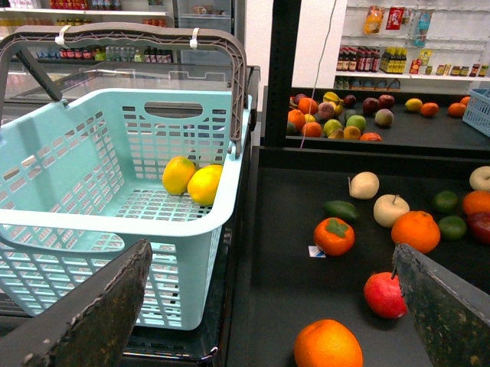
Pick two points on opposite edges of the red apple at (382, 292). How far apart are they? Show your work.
True size ~ 7.7 cm
Opposite edges: (377, 273), (389, 318)
Size in pixels = sqrt((389 - 377)**2 + (318 - 273)**2) = 47 px
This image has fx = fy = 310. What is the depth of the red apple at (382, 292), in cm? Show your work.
Depth = focal length * true size / size in pixels = 310 * 7.7 / 47 = 50.8 cm
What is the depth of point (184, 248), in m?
0.247
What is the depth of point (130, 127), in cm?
55.5
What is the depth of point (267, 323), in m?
0.534
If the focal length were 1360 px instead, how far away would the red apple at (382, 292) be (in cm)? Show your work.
Depth = focal length * true size / size in pixels = 1360 * 7.7 / 47 = 222.8 cm
